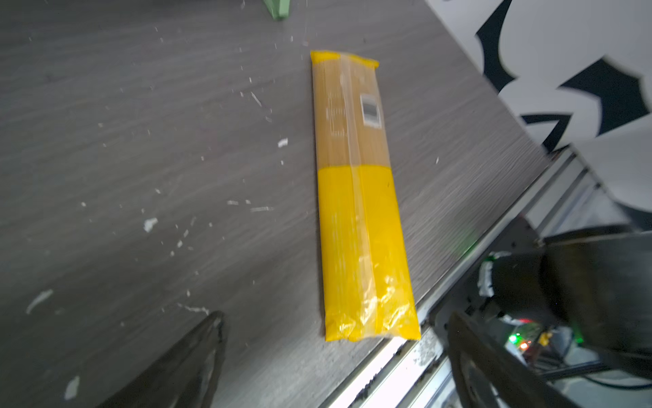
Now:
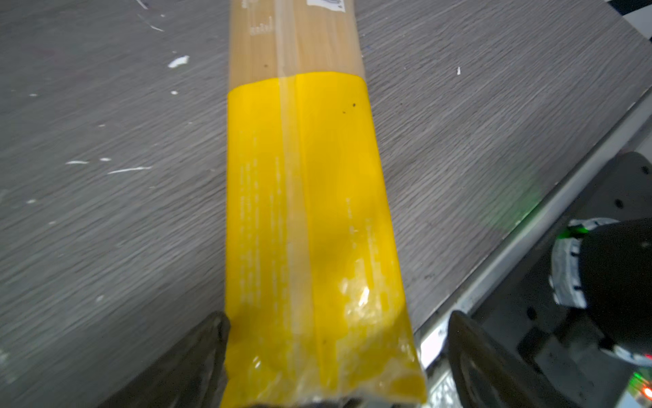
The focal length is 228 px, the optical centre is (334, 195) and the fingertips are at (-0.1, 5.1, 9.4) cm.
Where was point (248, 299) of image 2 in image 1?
[340, 284]
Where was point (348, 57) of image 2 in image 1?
[384, 156]
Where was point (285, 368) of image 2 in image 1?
[358, 319]
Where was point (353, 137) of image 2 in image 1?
[387, 203]
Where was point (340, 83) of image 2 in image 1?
[381, 172]
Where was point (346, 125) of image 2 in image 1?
[384, 196]
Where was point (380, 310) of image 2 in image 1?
[402, 292]
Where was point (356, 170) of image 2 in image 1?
[389, 221]
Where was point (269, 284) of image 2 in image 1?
[351, 277]
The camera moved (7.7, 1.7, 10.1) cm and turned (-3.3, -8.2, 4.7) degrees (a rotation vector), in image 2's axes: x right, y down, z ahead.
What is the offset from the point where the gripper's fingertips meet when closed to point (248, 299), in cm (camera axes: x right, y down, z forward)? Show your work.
Match in image 1: (340, 284)
Lens distortion: small
Corrected for the turn = (340, 284) rotated by (3.3, 8.2, -4.7) degrees = (379, 268)
Disparity in x = 379 - 248 = 131 px
Pixels from centre = 379 - 334 = 45 px
Depth = (focal length * move right - pixels from centre * move ahead) / disparity = (228 * 7.7 - 45 * 10.1) / 131 = (1755.6 - 454.5) / 131 = 1301.1 / 131 = 9.9 cm
Right of the camera ≈ -3.8 cm
Down from the camera ≈ 4.3 cm
From the fingertips = (right, down, depth) - fingertips = (-3.8, 4.3, 9.9) - (-0.1, 5.1, 9.4) = (-3.7, -0.8, 0.5) cm
If I closed now, would that point be between the fingertips? maybe
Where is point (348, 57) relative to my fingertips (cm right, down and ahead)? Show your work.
Match in image 1: (384, 156)
Lens distortion: small
Corrected for the turn = (384, 156) rotated by (3.3, 8.2, -4.7) degrees = (416, 135)
Disparity in y = 135 - 57 = 78 px
Pixels from centre = 135 - 195 = -60 px
Depth = (focal length * move down - pixels from centre * move ahead) / disparity = (228 * 1.7 - (-60) * 10.1) / 78 = (387.6 - (-606)) / 78 = 993.6 / 78 = 12.7 cm
Right of the camera ≈ 0.8 cm
Down from the camera ≈ -7.1 cm
From the fingertips = (right, down, depth) - fingertips = (0.8, -7.1, 12.7) - (-0.1, 5.1, 9.4) = (0.9, -12.2, 3.3) cm
If I closed now, would that point be between the fingertips? no
